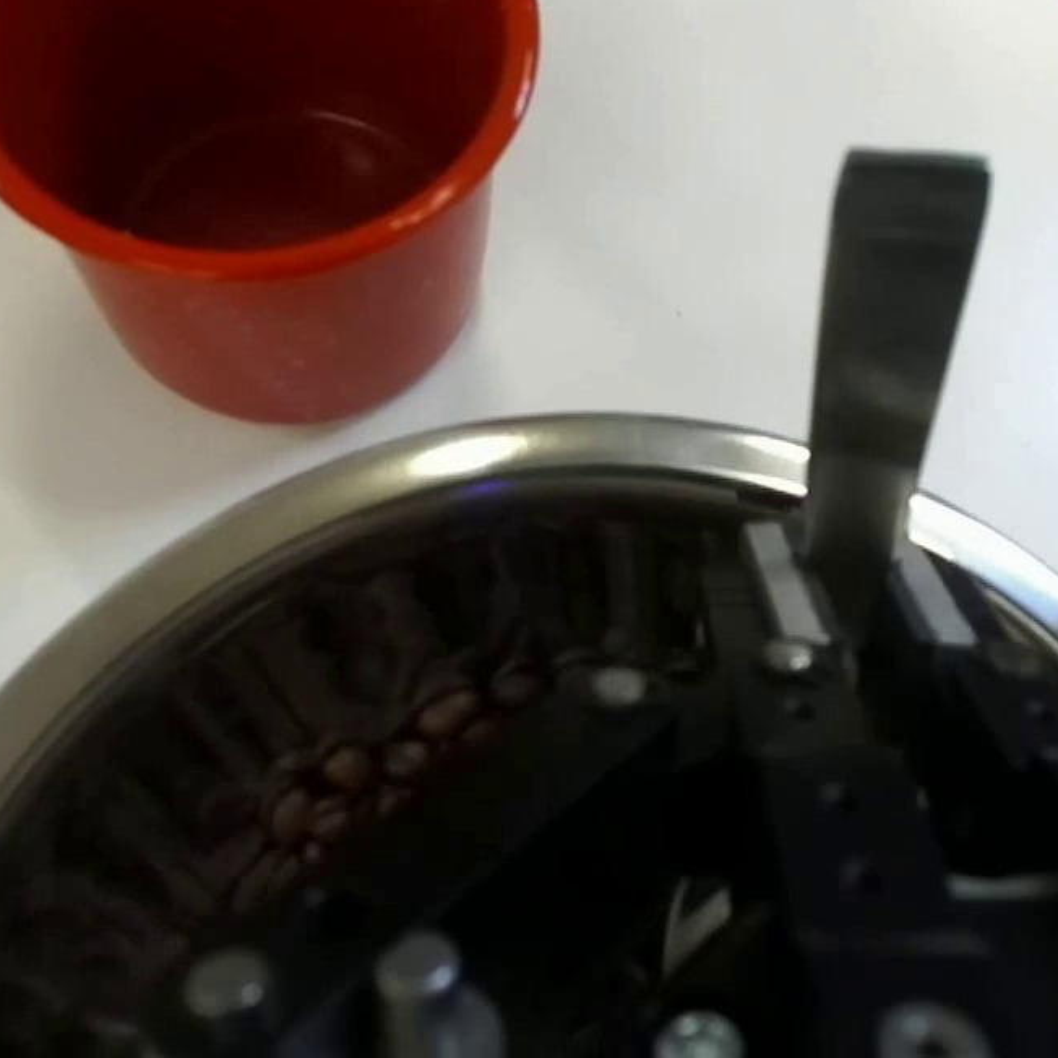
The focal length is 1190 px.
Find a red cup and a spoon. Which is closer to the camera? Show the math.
Red cup: pixel (296, 281), depth ≈ 17.4 cm
Spoon: pixel (896, 328), depth ≈ 13.3 cm
Comparison: 13.3 < 17.4
Closer to the camera: spoon
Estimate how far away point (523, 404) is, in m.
0.258
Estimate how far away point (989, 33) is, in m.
0.305
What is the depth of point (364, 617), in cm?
18.3
